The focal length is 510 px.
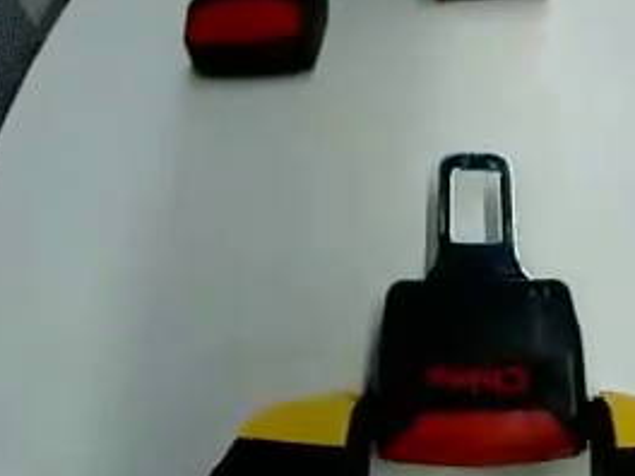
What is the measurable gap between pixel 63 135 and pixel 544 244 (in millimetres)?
199

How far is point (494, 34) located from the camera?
179 millimetres

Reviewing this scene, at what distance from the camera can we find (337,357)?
145 millimetres

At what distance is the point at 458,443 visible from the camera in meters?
0.10

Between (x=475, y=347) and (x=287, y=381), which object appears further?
(x=287, y=381)

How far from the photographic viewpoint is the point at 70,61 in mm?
228

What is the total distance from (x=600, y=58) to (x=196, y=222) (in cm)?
16.1

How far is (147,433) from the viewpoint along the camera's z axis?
14.8 centimetres

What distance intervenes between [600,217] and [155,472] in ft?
0.53

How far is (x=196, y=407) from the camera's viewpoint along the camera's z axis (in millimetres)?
148

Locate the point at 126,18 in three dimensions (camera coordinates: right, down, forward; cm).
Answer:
(-10.3, -10.4, 23.1)

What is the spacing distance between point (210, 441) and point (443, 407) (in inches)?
2.93

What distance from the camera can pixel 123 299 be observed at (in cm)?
16.8

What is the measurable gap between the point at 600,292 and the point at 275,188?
108mm

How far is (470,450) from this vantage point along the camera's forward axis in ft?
0.34

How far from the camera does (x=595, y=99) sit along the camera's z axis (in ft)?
0.52

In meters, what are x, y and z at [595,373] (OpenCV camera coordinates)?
(0.074, 0.041, 0.125)

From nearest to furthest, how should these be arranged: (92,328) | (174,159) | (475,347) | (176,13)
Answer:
(475,347) < (92,328) < (174,159) < (176,13)

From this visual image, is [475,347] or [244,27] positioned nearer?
[475,347]

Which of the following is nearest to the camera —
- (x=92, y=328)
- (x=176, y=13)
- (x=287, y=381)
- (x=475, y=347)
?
(x=475, y=347)

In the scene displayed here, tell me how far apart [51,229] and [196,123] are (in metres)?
0.07

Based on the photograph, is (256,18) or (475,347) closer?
(475,347)

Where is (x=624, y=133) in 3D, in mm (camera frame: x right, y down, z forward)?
(105, -35, 151)
